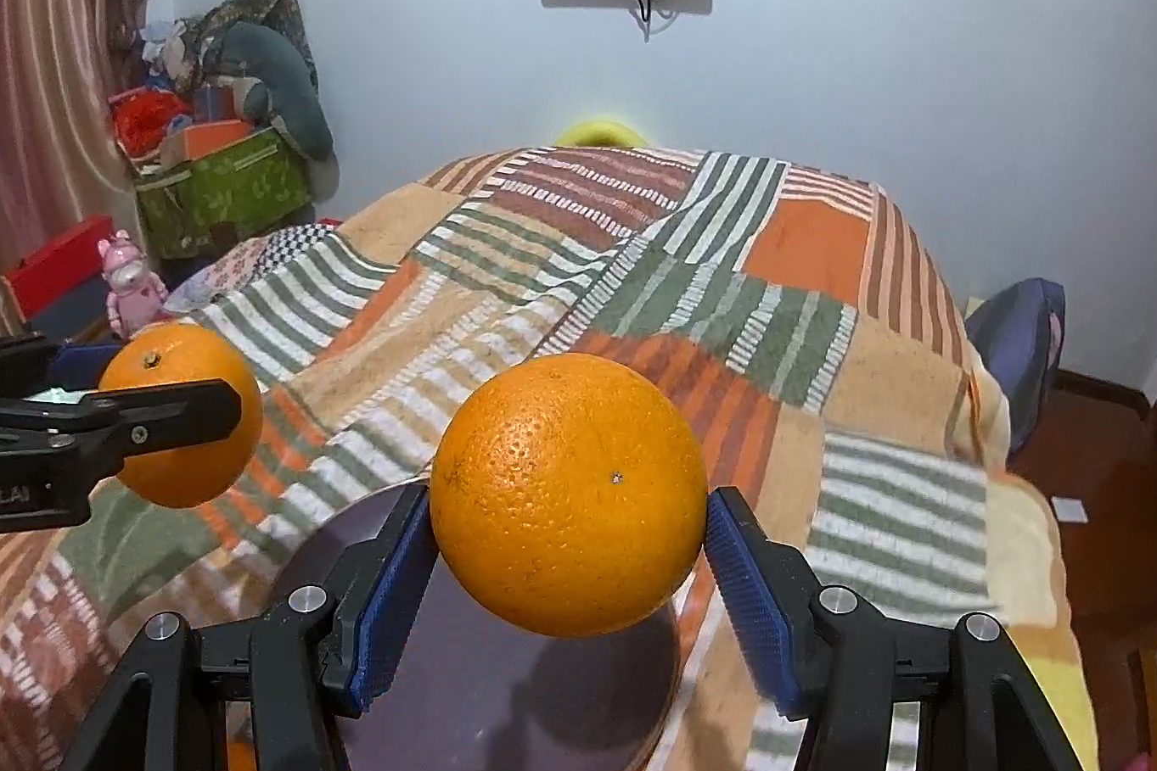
Query: With the gripper opened to 3 centimetres, will the orange at (566, 471) fit between the fingers? Reply YES or NO.
Result: NO
Query: What's the distance to the striped quilt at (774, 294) from the camera position?
Result: Maybe 42.5 centimetres.
Query: Report the depth value at the orange at (566, 471).
Result: Estimated at 9.6 centimetres.
